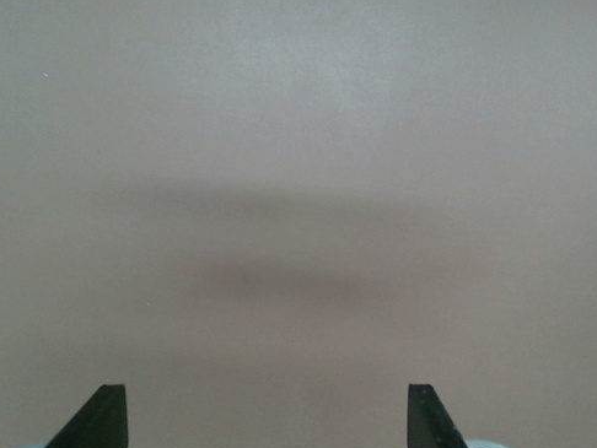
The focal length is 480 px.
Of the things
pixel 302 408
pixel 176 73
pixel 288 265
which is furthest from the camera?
pixel 302 408

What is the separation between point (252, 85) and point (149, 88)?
0.378 feet

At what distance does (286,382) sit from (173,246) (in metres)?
0.22

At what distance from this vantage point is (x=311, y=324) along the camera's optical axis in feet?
1.91

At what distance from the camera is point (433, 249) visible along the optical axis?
0.56 meters

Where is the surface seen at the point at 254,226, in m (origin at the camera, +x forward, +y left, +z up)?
(0.557, 0.051, -0.003)

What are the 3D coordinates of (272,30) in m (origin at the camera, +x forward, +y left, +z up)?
(0.511, 0.029, 0.211)

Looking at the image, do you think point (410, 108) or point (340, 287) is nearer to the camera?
point (410, 108)

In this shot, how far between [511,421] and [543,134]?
0.36 metres

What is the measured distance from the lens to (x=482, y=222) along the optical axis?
55.4 cm

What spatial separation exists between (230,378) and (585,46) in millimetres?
563

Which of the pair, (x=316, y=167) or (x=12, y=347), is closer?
(x=316, y=167)

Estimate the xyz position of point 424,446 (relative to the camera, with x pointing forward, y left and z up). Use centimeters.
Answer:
(13.1, -3.5, -6.1)

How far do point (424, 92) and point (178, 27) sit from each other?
27.8 cm

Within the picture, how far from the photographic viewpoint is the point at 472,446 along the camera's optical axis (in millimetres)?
604

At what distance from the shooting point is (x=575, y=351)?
0.59 meters

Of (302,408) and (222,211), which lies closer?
(222,211)

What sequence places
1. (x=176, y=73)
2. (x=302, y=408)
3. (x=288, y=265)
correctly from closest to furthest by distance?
1. (x=176, y=73)
2. (x=288, y=265)
3. (x=302, y=408)

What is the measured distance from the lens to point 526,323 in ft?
1.90

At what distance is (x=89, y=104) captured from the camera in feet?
1.74

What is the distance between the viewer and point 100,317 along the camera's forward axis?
1.913 feet

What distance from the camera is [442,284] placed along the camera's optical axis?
0.57 metres

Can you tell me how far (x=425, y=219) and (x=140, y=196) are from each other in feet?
1.09
